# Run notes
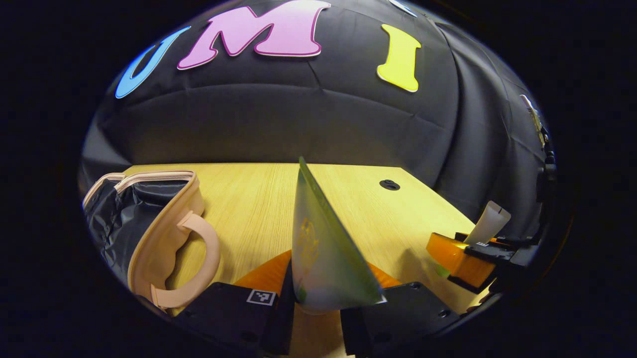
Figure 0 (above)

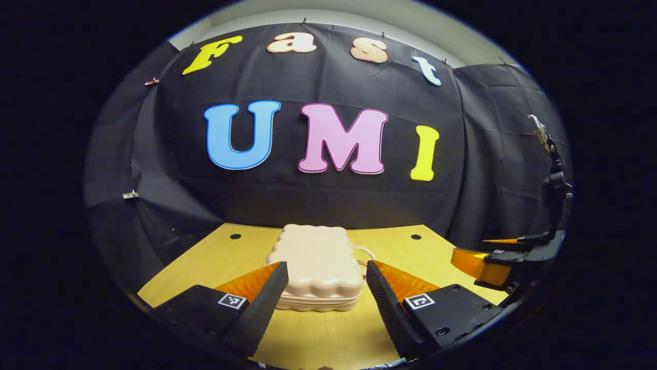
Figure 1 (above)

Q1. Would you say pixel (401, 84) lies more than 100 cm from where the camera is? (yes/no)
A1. no

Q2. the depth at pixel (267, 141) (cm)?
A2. 57.5 cm

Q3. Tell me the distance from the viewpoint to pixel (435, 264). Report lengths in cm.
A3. 47.4 cm

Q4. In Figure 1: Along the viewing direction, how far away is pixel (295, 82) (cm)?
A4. 54.3 cm

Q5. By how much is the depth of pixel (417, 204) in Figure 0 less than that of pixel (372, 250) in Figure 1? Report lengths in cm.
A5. 29.0 cm

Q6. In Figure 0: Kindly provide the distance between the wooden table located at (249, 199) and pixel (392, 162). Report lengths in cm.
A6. 44.6 cm

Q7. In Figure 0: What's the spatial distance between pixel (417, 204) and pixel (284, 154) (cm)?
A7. 37.3 cm

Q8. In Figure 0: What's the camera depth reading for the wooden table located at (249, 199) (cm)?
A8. 29.0 cm

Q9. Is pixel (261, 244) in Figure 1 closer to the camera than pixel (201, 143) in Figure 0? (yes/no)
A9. no

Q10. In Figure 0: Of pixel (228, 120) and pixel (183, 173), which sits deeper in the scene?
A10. pixel (228, 120)

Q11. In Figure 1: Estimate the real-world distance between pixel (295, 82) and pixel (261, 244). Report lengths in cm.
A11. 78.8 cm

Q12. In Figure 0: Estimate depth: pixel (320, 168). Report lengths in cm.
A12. 43.4 cm

